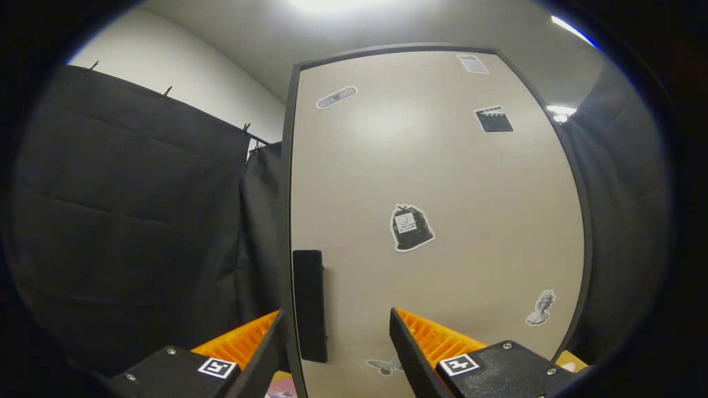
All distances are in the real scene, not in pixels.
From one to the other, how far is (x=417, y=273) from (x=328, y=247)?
0.311 ft

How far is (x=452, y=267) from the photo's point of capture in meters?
0.183

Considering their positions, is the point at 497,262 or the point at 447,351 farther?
the point at 497,262

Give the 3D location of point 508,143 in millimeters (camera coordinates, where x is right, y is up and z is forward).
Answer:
(174, 74, 196)

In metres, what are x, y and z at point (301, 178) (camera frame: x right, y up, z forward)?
(-0.060, 0.028, 0.250)

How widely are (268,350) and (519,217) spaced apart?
9.55 inches

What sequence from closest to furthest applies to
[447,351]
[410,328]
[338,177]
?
[447,351], [410,328], [338,177]

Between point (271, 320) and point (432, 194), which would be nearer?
point (271, 320)

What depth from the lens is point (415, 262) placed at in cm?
19.4

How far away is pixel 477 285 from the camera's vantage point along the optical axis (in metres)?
0.170

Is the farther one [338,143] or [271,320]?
[338,143]

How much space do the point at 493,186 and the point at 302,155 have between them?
8.62 inches

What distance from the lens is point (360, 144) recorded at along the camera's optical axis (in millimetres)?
242

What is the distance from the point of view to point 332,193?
235 mm

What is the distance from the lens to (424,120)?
23.0 centimetres

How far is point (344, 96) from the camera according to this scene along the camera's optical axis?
10.60 inches

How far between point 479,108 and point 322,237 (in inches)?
10.01

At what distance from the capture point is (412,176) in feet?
0.713

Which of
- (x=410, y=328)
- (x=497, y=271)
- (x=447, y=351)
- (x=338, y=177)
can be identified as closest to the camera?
(x=447, y=351)

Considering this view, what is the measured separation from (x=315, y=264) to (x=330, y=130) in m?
0.178

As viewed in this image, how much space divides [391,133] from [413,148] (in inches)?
1.29

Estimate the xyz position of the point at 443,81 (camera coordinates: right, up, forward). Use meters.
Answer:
(0.123, 0.181, 0.238)

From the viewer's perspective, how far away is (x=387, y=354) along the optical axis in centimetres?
17.1
